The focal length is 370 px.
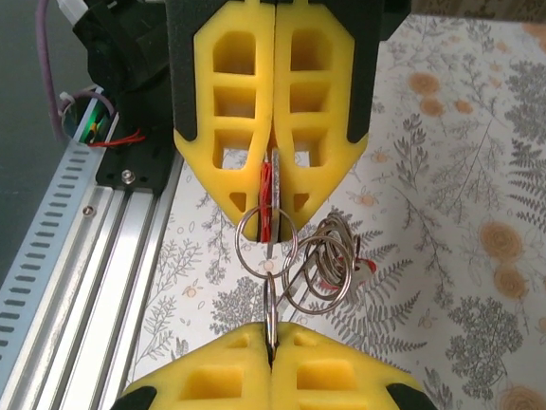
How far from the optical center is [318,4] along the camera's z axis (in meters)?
0.091

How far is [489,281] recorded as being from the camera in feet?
1.101

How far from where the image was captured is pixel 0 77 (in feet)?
1.478

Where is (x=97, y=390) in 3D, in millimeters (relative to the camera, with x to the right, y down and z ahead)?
(-137, 144, 283)

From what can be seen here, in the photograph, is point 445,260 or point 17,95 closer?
point 445,260

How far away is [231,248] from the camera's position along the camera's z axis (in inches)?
13.58

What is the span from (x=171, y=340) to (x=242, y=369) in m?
0.259

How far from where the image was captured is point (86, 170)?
1.260 ft

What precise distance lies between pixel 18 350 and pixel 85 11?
276 millimetres

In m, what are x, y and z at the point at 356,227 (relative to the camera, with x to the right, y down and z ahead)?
(0.081, 0.021, 0.360)

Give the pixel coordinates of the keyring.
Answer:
(269,302)

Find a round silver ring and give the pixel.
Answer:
(267, 240)

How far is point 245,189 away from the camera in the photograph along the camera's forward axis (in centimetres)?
10.3

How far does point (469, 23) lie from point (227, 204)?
0.577 meters

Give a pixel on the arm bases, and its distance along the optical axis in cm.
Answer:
[101,259], 33.7 cm

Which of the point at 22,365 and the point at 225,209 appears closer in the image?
the point at 225,209

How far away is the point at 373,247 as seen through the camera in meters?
0.350

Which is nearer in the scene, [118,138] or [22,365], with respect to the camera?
[22,365]

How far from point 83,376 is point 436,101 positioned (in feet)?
1.517

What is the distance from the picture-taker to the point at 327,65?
0.098 meters
